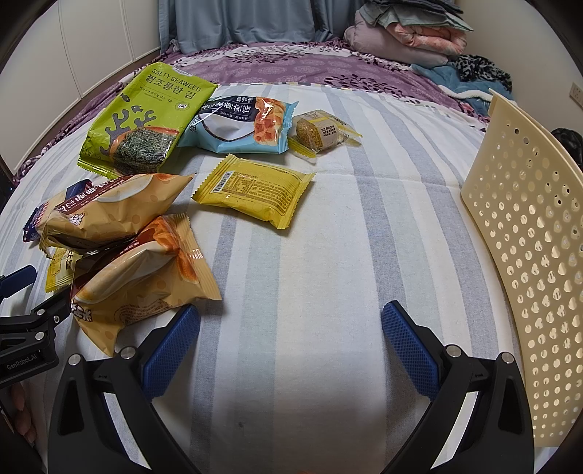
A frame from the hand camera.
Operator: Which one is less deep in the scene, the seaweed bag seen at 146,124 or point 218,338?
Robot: Closer: point 218,338
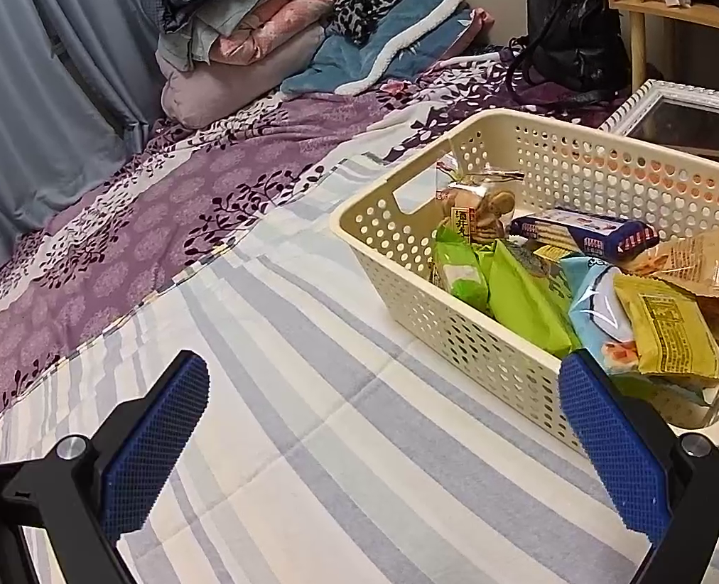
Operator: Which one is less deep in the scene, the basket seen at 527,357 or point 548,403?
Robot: Closer: the basket seen at 527,357
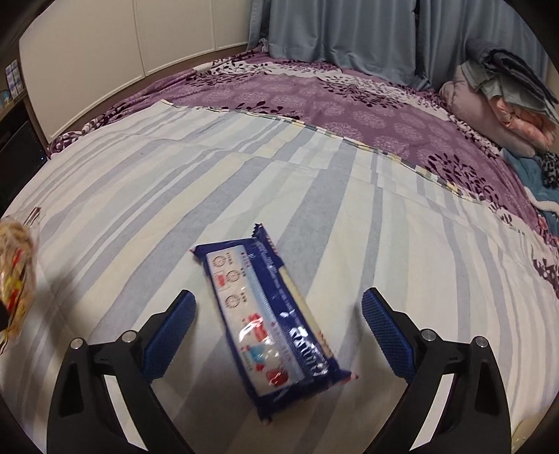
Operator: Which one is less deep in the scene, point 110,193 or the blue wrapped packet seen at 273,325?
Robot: Closer: the blue wrapped packet seen at 273,325
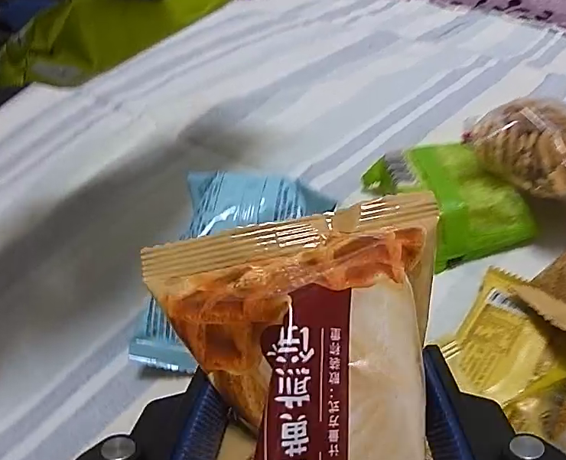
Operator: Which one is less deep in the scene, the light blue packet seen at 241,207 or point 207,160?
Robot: Closer: the light blue packet seen at 241,207
